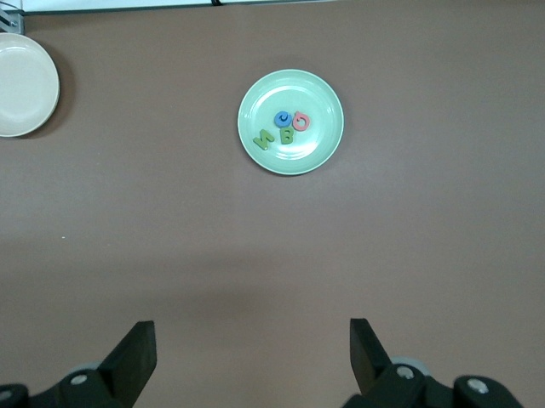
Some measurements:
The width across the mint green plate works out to 19.7 cm.
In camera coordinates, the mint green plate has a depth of 63.0 cm.
